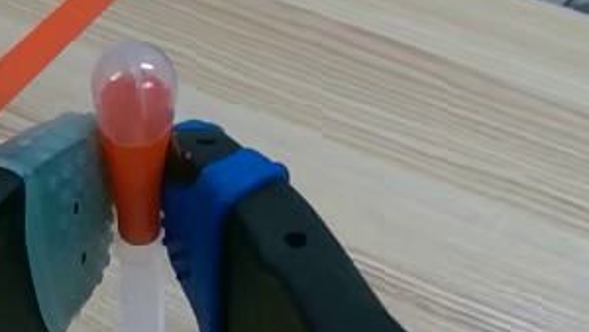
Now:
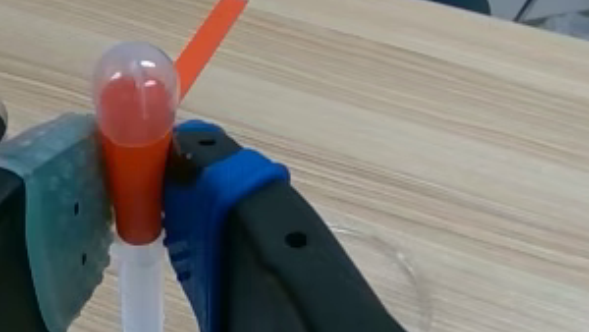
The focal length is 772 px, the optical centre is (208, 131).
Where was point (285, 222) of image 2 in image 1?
on the gripper
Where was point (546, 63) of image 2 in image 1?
out of view
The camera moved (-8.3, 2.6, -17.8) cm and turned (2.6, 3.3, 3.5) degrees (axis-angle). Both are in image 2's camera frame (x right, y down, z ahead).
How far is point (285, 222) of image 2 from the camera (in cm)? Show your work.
In image 1: it moves with the camera, so can't triangulate
Depth ≈ 9.1 cm
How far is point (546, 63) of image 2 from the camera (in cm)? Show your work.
In image 1: out of view, so can't triangulate
Depth ≈ 54.6 cm
